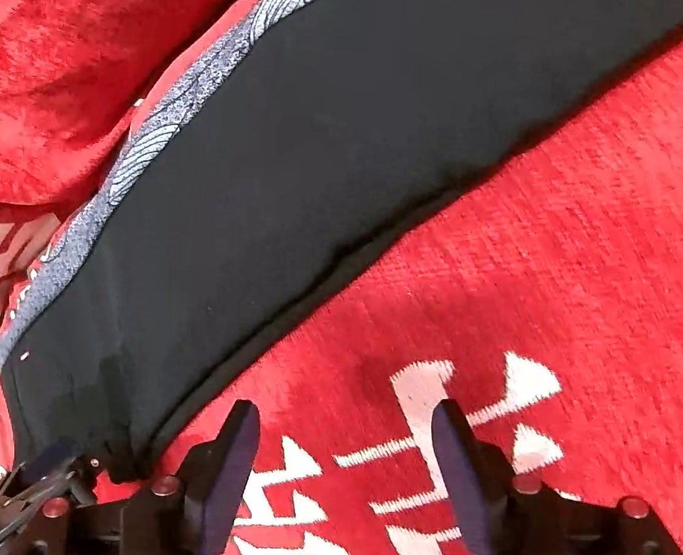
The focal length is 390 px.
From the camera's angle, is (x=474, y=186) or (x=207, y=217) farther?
(x=207, y=217)

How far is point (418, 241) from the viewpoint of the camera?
0.500 feet

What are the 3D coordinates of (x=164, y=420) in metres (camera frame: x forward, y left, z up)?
(0.226, 0.116, -0.091)

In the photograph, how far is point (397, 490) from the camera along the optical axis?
0.497ft

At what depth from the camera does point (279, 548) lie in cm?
18.4

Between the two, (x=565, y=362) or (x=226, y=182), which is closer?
(x=565, y=362)

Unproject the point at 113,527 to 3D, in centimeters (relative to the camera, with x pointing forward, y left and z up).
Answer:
(6.3, 5.1, -5.4)

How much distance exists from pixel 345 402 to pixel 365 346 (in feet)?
0.089

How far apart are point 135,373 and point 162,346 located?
0.047 m

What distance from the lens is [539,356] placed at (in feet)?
0.410

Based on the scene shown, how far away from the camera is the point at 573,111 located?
12.3 centimetres

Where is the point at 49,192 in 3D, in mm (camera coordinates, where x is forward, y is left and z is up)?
(299, 282, 89)

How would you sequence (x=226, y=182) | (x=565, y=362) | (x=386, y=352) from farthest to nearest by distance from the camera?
1. (x=226, y=182)
2. (x=386, y=352)
3. (x=565, y=362)

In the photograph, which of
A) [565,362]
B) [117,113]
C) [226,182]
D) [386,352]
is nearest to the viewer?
[565,362]

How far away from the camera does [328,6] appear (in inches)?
6.84

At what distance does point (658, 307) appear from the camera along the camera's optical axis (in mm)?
104

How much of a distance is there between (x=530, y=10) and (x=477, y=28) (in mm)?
27

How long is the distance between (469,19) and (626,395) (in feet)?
0.541

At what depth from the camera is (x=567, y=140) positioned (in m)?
0.125

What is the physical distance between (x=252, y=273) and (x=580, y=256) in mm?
147

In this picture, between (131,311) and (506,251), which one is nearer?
(506,251)

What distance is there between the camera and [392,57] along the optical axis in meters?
0.159

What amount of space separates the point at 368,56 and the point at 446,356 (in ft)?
0.452
